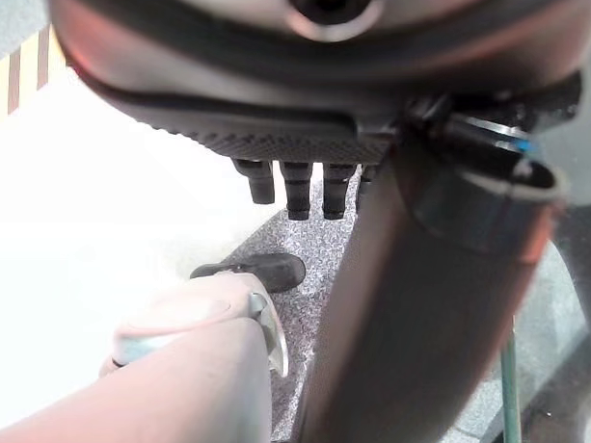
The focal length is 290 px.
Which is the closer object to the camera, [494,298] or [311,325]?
[494,298]

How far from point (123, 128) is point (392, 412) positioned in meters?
0.647

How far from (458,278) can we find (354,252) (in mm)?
27

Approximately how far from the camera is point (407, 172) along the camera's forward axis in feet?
0.199

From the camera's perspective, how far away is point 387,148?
2.62 inches

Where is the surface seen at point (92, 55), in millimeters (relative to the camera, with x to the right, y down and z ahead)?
(-36, -29, 55)

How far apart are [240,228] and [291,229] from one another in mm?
99

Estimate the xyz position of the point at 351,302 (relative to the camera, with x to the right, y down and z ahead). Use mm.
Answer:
(15, 22, 78)

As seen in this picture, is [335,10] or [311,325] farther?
[311,325]

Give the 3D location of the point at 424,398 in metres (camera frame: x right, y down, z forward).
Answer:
(0.034, 0.046, 0.073)

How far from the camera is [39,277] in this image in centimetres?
53.7

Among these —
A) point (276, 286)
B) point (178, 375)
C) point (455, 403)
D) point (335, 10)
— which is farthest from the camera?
point (276, 286)

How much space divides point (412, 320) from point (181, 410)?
0.102 m

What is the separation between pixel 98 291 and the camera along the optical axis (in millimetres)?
541

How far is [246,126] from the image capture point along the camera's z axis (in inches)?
2.55

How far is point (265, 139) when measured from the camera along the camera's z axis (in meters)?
0.072

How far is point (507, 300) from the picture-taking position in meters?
0.060

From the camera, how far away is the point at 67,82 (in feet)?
1.919

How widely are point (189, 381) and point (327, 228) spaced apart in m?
0.468

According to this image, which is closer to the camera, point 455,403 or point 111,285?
point 455,403

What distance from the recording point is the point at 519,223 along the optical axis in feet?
0.177

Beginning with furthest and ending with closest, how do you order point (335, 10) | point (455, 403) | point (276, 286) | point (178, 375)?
point (276, 286), point (178, 375), point (455, 403), point (335, 10)

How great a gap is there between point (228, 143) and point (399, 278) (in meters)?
0.053
